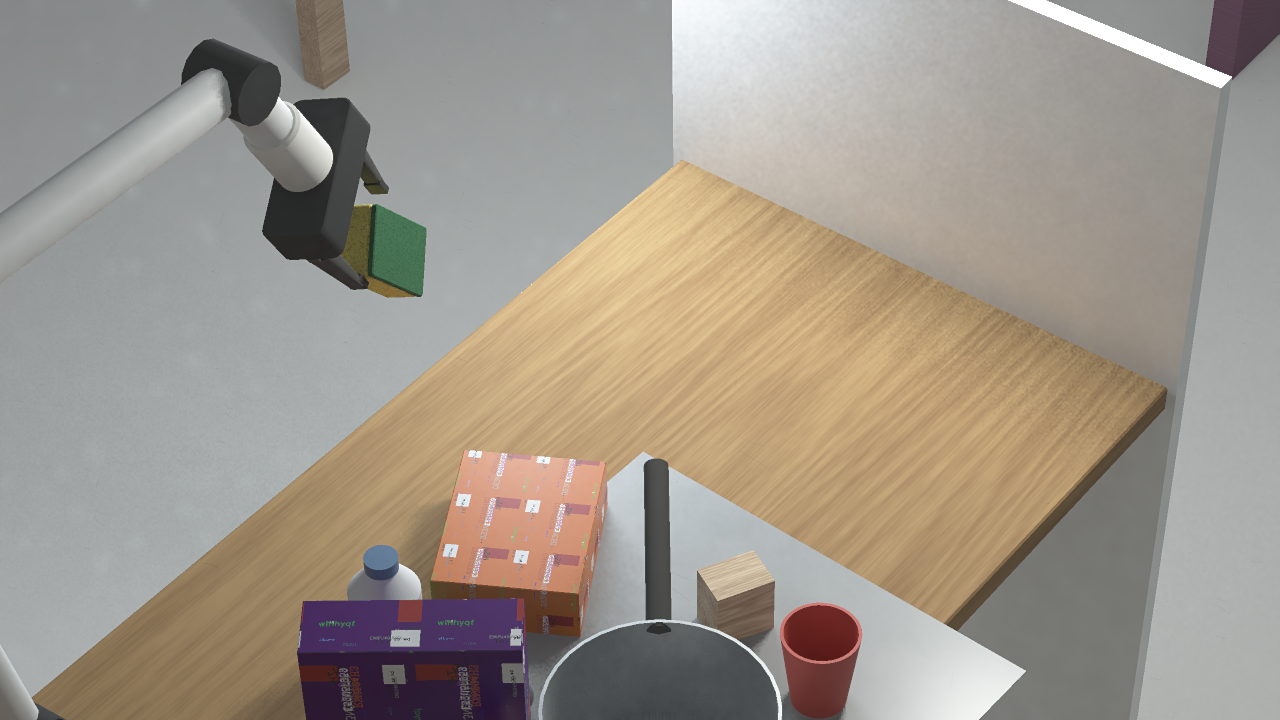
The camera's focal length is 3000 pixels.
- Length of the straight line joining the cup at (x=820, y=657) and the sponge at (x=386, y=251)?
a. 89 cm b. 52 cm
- b
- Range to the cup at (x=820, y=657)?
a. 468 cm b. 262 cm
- b
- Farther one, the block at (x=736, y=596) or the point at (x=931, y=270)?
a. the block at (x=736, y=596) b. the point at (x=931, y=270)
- b
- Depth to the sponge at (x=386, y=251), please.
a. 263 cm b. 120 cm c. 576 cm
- a
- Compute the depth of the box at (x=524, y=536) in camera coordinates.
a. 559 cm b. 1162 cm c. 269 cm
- c
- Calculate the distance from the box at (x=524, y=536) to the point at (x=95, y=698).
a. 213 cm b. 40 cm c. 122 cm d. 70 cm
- b
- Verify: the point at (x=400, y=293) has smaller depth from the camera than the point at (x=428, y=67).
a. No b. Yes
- b
